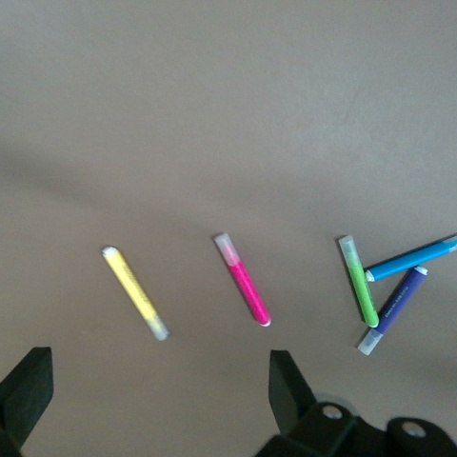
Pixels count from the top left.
Does a forward move of 20 in take the gripper's fingertips past the pink marker seen at 240,273? Return a boolean.
Answer:
True
In relation to the pink marker seen at 240,273, is the yellow marker seen at 112,256 right or left in the image?
Answer:
Left.
Which vertical direction in image space decreases the gripper's distance from the yellow marker seen at 112,256?
Answer:
Up.
